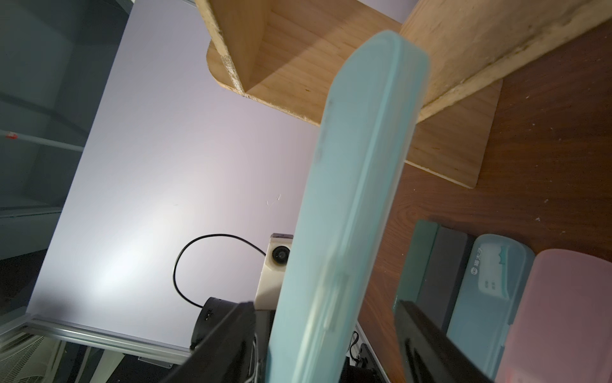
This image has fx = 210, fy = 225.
Measured along the approach axis, the fingertips are short of the pink case at 559,334 by 7.0 centimetres.
In the wrist camera view, aligning the jaws with the pink case at 559,334 takes a move of 24.1 centimetres right and 12.4 centimetres down.
With respect to the gripper tips, the lateral displacement of the light teal case at 500,262 is 24.6 centimetres right.
